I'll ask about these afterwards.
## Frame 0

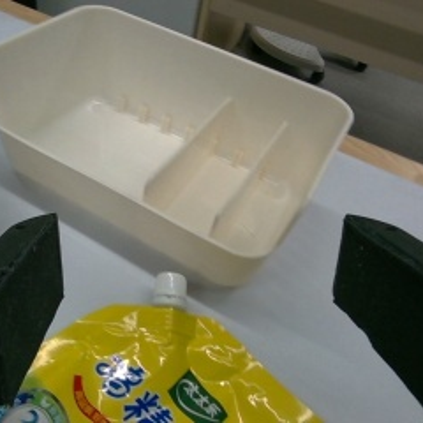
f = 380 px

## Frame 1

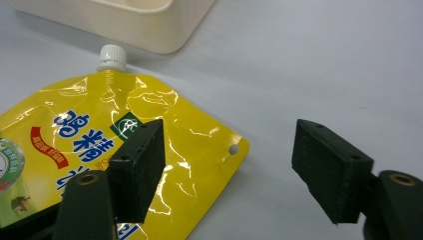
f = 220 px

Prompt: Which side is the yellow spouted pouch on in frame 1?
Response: Left

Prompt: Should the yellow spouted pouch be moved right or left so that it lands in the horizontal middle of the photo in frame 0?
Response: Right

